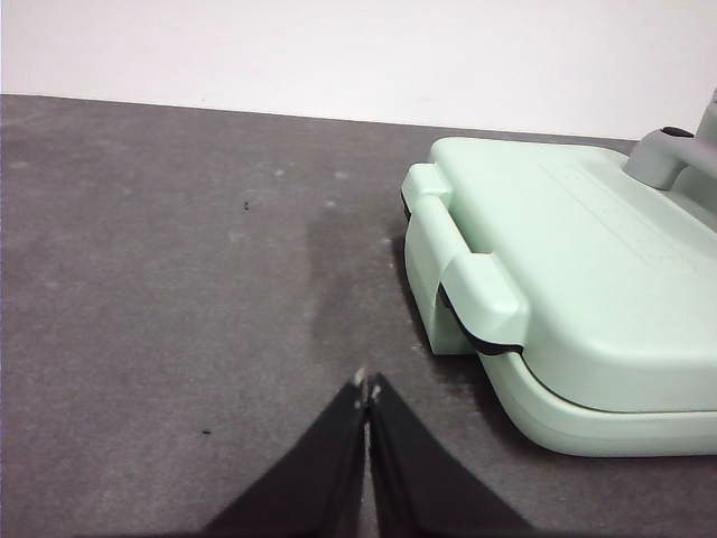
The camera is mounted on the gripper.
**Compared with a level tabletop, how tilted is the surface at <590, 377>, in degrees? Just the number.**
88

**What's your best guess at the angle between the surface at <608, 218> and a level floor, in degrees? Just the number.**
1

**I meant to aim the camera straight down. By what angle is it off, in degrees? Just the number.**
57

